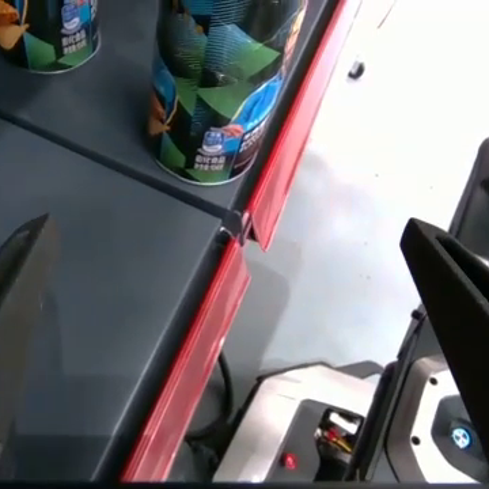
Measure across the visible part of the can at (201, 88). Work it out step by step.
Actual span ≈ 6.2 cm
Endpoints: (153, 85), (279, 94)
Span in pixels = √((279 − 153)² + (94 − 85)²) = 126 px
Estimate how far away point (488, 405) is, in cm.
9.2
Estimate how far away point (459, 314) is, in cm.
10.1
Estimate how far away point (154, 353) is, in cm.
21.2
